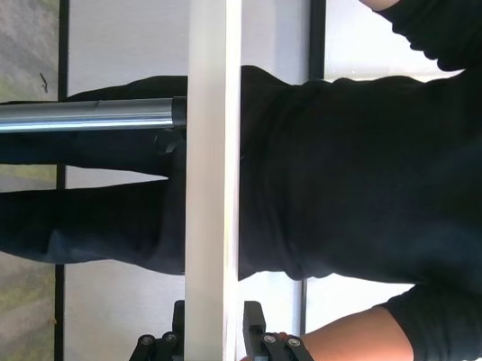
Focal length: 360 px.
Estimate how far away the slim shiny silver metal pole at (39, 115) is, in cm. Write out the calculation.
True span ≈ 2.6 cm
Edge pixels: (39, 104), (40, 131)
Span in the image = √((40 − 39)² + (131 − 104)²) = 27 px
Depth = focal length × true span ÷ span in the image = 360 × 2.6 ÷ 27 = 34.7 cm
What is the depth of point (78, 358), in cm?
145.7
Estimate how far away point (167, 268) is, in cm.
70.7
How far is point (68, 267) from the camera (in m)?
1.46
